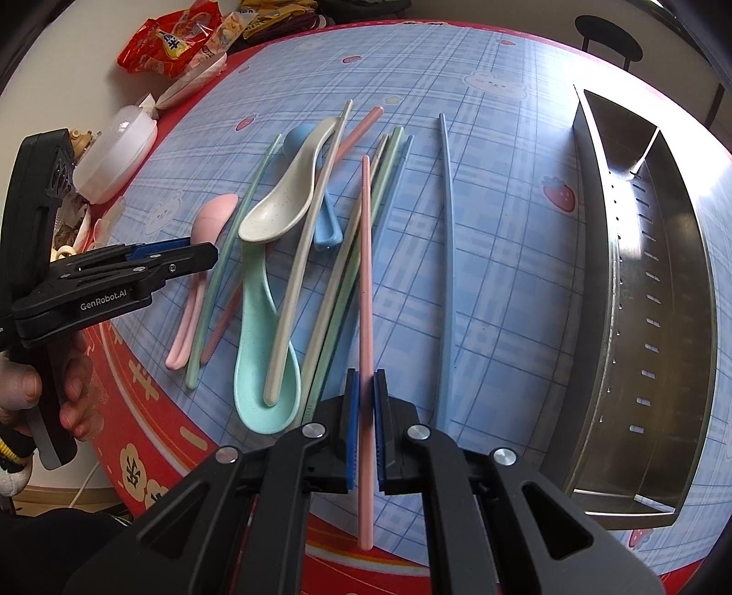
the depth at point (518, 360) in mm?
122 millimeters.
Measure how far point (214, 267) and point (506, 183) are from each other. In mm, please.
213 millimeters.
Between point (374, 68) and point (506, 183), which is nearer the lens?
Point (506, 183).
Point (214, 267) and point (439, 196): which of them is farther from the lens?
Point (214, 267).
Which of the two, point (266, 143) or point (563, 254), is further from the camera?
Point (266, 143).
